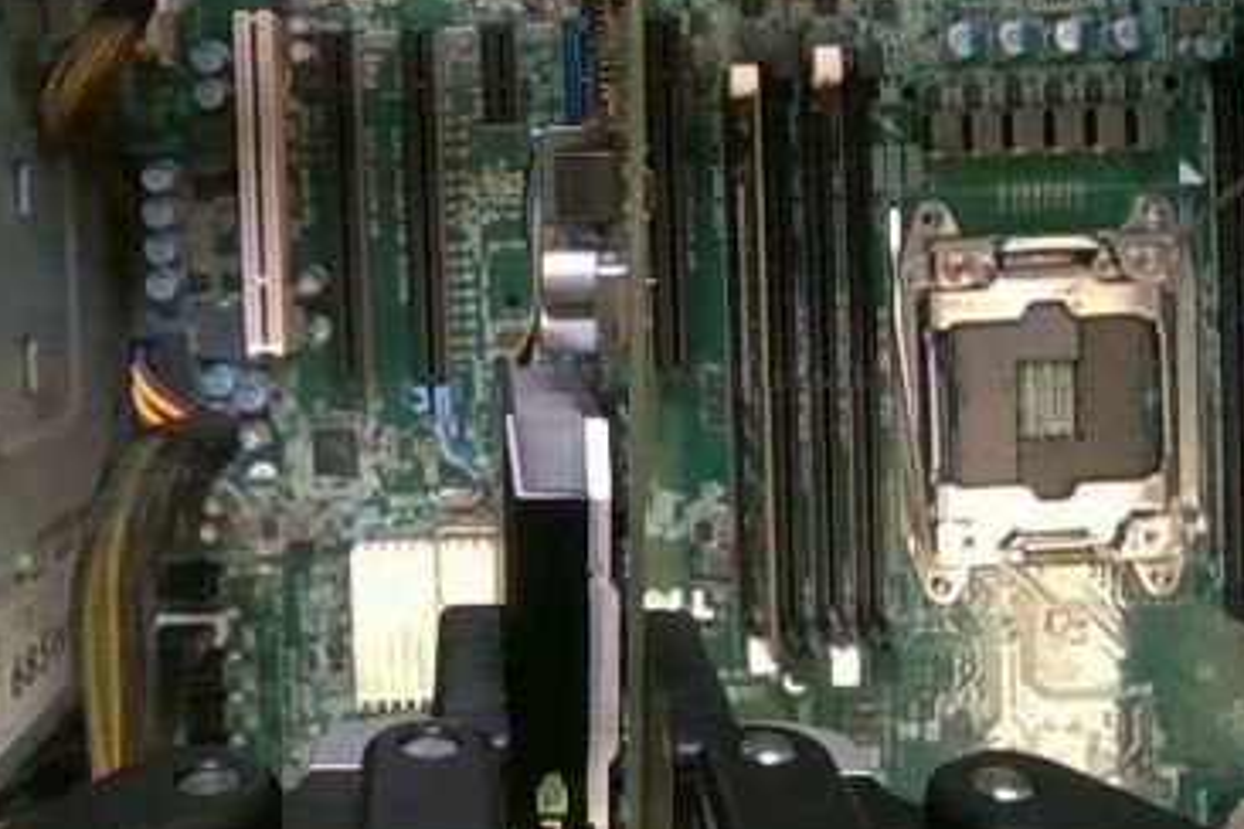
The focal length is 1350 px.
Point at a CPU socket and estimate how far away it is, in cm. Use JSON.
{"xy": [1051, 344], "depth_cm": 33.8}
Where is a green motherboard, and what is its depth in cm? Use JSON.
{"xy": [1034, 5], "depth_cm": 33.7}
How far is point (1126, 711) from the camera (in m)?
0.342
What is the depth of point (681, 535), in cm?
34.5
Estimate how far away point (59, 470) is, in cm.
30.8
